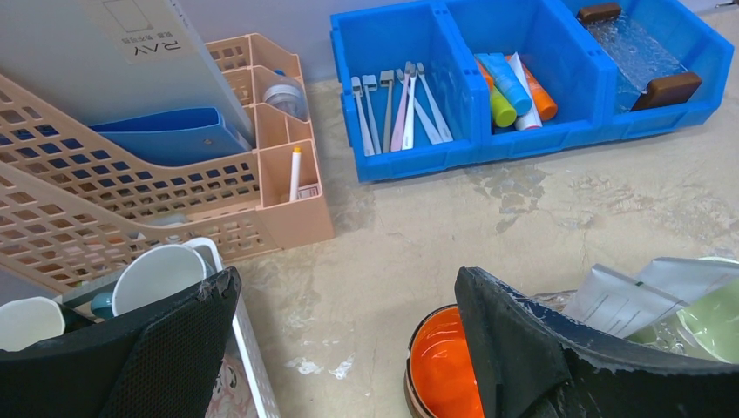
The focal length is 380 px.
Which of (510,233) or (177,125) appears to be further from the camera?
(510,233)

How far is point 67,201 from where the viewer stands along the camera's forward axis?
0.31 meters

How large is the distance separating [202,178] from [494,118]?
36.7 cm

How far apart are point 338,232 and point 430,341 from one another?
190 mm

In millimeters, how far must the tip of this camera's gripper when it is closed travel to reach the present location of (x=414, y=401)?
156

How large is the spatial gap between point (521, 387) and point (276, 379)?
330 mm

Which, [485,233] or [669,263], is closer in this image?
[669,263]

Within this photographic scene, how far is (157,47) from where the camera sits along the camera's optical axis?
0.998ft

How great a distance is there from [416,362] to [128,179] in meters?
0.37

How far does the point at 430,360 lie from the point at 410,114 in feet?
1.13

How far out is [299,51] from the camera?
1.962 feet

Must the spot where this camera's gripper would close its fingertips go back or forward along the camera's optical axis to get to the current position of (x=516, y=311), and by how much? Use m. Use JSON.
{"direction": "back", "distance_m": 0.046}

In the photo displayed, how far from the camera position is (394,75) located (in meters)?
0.60

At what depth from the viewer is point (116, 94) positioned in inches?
13.23

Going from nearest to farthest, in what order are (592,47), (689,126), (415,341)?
(415,341)
(592,47)
(689,126)

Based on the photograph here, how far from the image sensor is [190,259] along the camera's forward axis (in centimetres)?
34.1

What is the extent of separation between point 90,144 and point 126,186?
0.07 m

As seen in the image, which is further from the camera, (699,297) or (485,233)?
(485,233)

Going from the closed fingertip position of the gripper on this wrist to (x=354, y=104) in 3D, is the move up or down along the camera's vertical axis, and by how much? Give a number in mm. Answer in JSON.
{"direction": "up", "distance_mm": 145}

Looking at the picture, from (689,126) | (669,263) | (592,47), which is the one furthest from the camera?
(689,126)

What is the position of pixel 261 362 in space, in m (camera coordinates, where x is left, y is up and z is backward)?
(0.112, -0.149, -0.370)

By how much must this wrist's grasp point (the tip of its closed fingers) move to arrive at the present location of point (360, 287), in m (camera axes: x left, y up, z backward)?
(0.009, -0.059, -0.271)

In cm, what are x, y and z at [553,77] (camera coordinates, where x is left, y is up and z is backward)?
(-25.0, 18.8, -51.9)

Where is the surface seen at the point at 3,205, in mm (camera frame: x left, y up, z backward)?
(304, 5, -304)

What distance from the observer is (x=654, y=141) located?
504mm

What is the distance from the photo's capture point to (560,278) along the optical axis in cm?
41.0

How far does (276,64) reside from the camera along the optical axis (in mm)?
594
